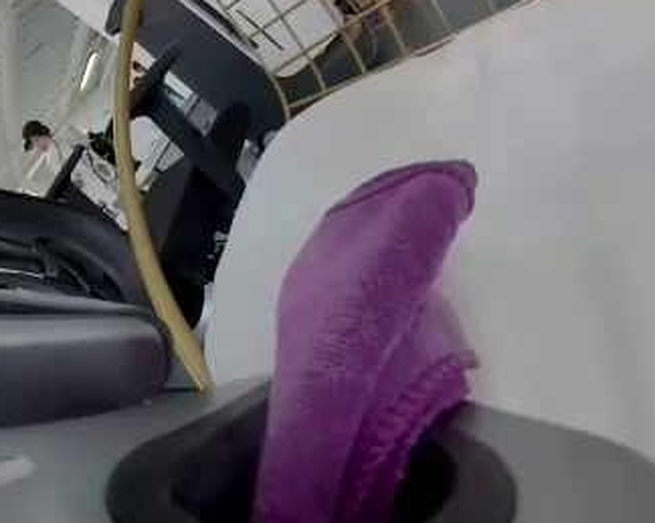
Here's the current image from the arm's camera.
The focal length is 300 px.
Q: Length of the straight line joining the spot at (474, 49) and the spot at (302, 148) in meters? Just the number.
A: 0.142
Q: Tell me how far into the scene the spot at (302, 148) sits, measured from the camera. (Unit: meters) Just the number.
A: 0.213
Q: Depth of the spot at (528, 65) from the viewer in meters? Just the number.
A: 0.135
